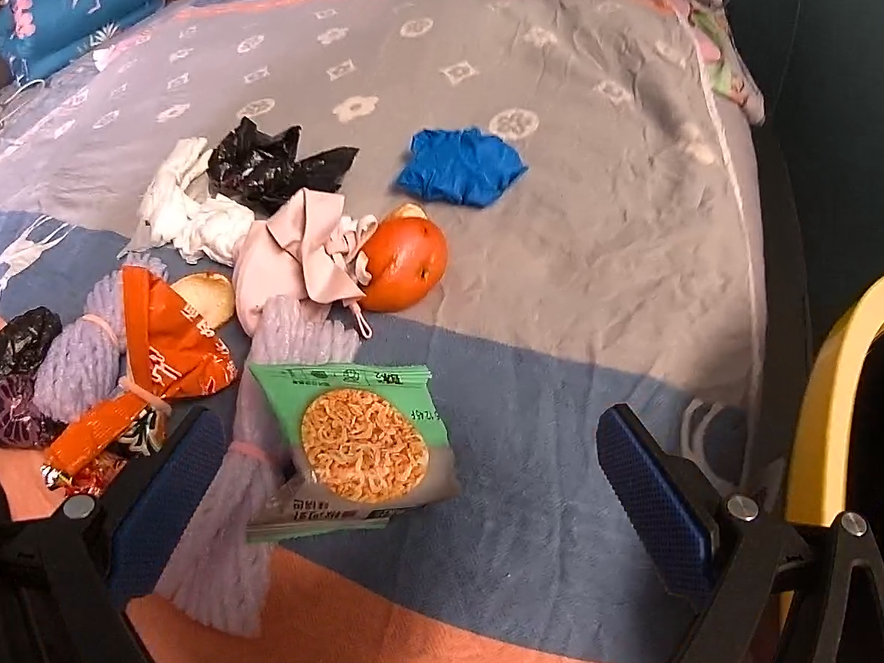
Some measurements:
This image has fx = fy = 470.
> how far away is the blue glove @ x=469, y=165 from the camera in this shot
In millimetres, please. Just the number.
296
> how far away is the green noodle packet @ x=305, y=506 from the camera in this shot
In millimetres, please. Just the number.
137
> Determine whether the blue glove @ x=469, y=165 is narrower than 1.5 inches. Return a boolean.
False
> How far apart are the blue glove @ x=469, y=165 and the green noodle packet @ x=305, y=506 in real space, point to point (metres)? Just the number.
0.229
